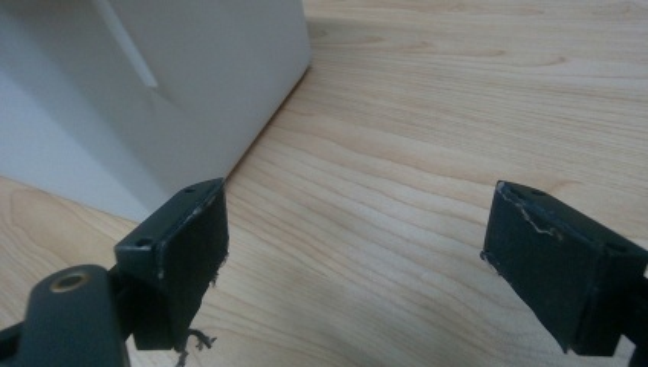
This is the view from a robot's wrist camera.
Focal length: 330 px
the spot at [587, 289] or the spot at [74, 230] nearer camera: the spot at [587, 289]
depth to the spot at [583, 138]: 6 inches
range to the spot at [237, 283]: 5 inches
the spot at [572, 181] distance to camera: 6 inches
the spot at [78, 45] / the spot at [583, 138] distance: 8 inches
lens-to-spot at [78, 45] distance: 4 inches
